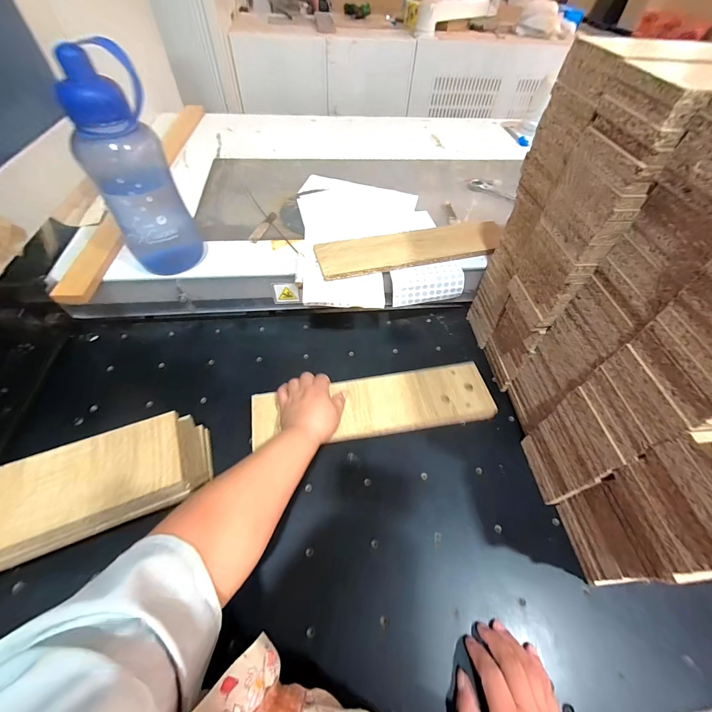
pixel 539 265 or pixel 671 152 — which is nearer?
pixel 671 152

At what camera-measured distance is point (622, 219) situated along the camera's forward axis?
0.309m

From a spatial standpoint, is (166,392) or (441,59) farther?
(441,59)

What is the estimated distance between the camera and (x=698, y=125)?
251 mm

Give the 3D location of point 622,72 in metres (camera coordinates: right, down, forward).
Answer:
(0.249, -0.265, 0.293)

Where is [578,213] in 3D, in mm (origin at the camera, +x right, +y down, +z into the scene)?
(240, -153, 337)

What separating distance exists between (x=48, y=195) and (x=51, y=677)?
0.716m

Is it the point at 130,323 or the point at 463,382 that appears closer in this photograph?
the point at 463,382

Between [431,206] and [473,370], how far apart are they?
0.390 metres

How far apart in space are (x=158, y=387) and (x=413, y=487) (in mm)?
444

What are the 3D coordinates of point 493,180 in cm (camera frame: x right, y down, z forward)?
(32.8, -42.1, 75.1)

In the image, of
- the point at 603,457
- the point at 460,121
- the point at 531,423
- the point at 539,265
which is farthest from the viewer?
the point at 460,121

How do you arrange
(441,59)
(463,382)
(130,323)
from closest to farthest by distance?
(463,382) < (130,323) < (441,59)

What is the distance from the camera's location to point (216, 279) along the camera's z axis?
552 mm

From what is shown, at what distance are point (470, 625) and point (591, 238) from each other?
1.467 ft

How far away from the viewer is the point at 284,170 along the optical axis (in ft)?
2.492

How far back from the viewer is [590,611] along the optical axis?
372 millimetres

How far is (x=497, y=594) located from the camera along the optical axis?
38.0 centimetres

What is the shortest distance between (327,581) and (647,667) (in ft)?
1.205

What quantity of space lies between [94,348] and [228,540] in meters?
0.512

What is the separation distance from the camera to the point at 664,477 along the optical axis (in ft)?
0.926

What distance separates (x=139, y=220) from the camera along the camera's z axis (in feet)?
1.473

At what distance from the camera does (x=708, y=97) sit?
24.5cm
